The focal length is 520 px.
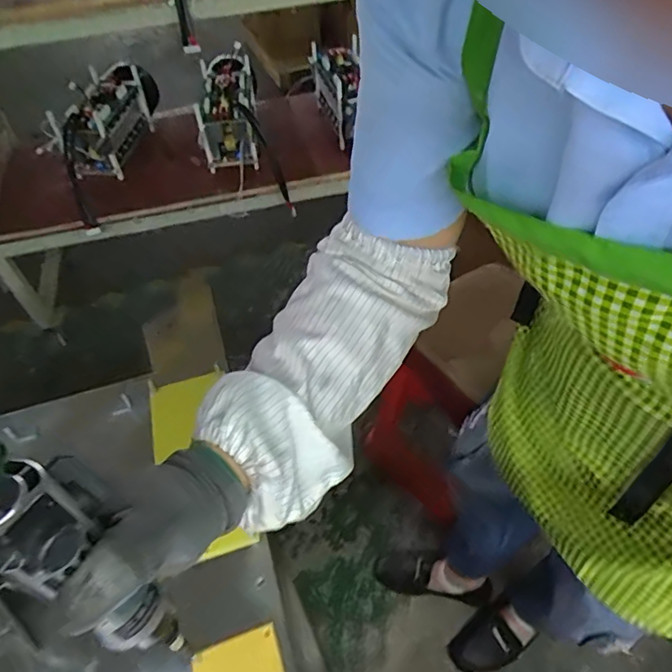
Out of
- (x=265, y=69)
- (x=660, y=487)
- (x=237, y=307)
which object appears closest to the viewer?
(x=660, y=487)

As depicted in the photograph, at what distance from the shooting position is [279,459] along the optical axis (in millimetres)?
305

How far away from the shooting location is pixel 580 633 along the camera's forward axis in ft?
2.20

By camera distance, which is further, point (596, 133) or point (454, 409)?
point (454, 409)

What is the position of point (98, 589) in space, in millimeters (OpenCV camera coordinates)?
(-94, 100, 207)

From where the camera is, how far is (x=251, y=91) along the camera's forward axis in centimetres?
151.6

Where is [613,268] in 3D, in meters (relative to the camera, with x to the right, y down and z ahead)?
(0.129, -0.031, 0.242)

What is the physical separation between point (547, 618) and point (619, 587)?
0.598 ft

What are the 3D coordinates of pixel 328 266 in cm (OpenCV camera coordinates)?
(-0.6, -5.0, 37.7)

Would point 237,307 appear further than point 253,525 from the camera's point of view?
Yes

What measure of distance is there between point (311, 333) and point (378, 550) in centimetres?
99.1

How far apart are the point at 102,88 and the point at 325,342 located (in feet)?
5.11

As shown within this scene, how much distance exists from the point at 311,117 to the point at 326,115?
5.1cm

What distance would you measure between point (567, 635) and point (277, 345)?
24.41 inches

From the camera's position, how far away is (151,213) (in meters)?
1.42

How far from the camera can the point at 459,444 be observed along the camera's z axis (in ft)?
2.73

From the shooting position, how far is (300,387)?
13.21 inches

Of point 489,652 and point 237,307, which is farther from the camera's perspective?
point 237,307

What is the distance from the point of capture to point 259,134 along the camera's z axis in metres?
1.45

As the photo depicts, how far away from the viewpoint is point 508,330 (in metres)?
0.93

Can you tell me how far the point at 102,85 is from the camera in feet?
5.09

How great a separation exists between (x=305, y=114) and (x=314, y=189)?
0.33 metres

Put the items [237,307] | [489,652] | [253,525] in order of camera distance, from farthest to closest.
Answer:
[237,307] → [489,652] → [253,525]
